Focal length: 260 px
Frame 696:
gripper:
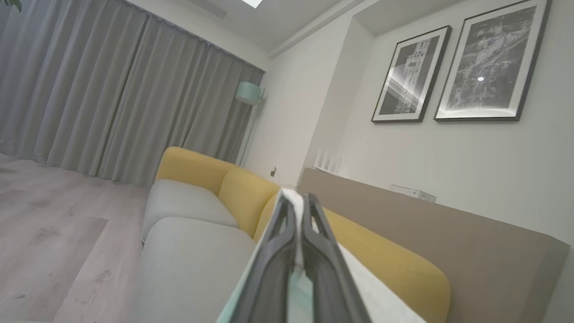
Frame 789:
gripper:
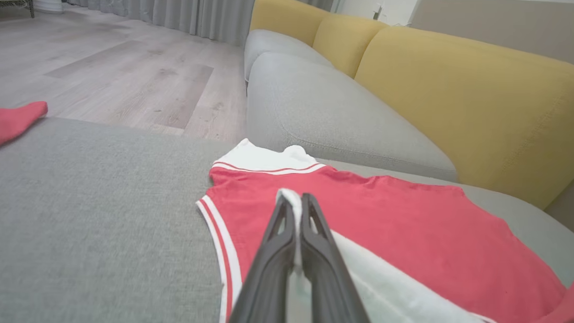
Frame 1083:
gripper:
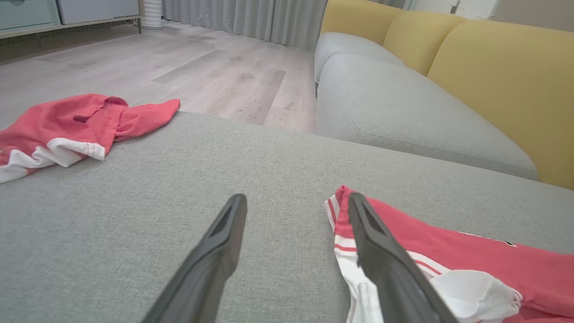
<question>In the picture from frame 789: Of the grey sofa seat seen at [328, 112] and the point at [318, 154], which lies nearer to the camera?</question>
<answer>point at [318, 154]</answer>
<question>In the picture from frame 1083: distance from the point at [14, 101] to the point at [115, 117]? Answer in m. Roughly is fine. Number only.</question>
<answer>1.2</answer>
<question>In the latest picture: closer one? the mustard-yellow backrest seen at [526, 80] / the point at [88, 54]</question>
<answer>mustard-yellow backrest seen at [526, 80]</answer>
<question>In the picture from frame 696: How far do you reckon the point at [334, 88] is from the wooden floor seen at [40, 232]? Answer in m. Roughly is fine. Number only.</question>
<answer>2.2</answer>
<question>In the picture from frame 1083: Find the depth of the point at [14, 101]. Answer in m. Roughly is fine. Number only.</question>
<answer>1.1</answer>
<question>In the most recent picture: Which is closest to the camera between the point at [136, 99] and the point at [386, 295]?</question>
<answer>point at [386, 295]</answer>
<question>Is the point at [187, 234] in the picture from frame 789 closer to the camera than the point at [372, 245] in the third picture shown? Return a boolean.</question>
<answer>False</answer>
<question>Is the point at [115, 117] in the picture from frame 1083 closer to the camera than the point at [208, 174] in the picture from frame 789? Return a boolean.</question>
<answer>False</answer>
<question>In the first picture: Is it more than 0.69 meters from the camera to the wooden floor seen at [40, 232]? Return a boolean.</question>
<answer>True</answer>
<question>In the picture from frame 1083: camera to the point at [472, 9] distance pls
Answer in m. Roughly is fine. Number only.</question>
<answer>1.7</answer>
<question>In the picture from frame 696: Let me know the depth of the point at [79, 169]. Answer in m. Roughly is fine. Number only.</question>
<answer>3.0</answer>
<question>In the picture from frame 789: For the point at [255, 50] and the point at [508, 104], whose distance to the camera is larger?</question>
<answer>point at [255, 50]</answer>
